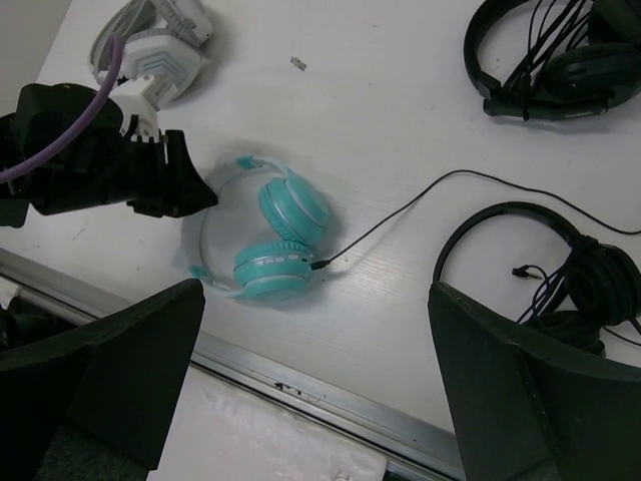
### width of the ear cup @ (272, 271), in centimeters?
8.2 centimeters

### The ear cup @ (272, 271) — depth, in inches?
16.0 inches

